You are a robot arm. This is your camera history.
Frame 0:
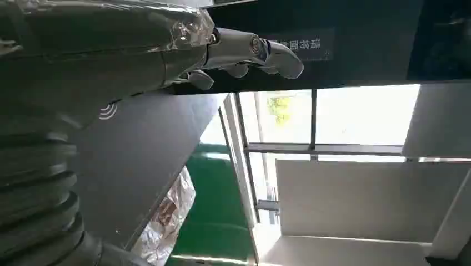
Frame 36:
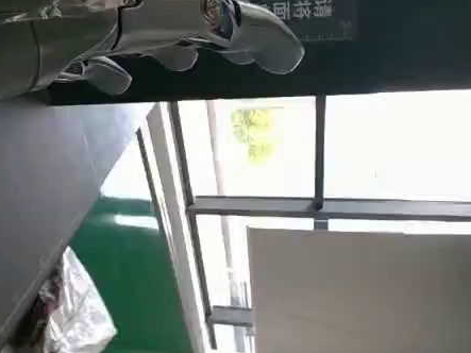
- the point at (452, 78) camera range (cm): 38.0
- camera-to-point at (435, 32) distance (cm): 36.5
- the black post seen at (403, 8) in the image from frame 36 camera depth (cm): 35.9
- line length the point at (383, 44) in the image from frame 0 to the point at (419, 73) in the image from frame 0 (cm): 7.0
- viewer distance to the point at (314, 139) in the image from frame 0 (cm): 283.9
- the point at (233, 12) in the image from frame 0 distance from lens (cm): 36.4
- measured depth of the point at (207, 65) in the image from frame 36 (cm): 40.6
